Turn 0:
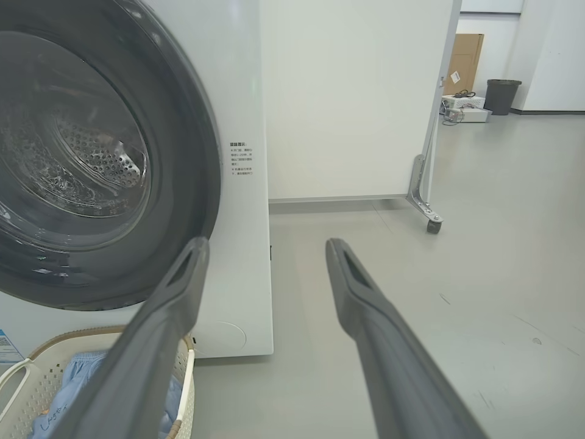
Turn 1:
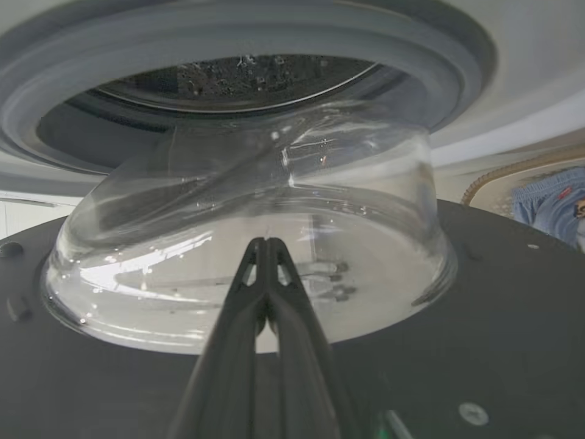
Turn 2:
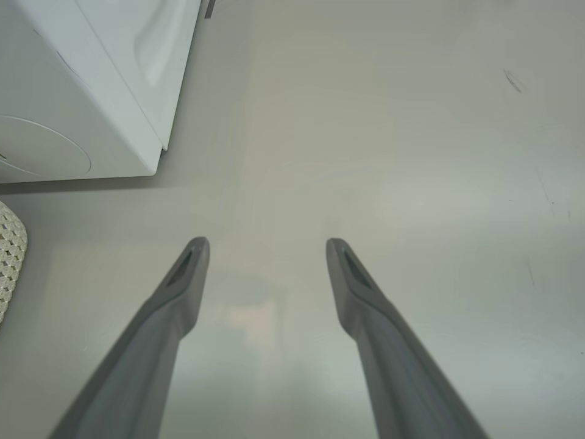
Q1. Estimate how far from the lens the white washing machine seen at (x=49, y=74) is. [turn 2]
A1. 21.1 centimetres.

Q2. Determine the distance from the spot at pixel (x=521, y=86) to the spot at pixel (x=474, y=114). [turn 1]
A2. 4.2 centimetres.

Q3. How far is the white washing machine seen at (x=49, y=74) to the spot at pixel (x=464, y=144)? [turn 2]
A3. 41.5 centimetres.

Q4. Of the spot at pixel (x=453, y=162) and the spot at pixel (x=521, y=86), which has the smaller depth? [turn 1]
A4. The spot at pixel (x=521, y=86).

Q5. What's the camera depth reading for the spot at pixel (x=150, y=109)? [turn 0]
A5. 34.0 centimetres.

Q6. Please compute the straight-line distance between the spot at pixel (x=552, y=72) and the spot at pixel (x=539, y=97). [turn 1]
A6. 3.4 centimetres.

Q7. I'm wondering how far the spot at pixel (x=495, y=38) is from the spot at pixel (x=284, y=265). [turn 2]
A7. 45.2 centimetres.

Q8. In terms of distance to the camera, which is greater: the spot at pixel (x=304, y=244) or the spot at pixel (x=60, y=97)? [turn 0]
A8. The spot at pixel (x=304, y=244).

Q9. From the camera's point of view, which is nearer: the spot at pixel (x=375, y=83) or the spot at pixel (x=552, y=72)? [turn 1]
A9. The spot at pixel (x=552, y=72).

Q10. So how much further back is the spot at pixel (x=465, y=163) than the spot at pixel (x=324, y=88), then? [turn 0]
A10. 76.8 centimetres.

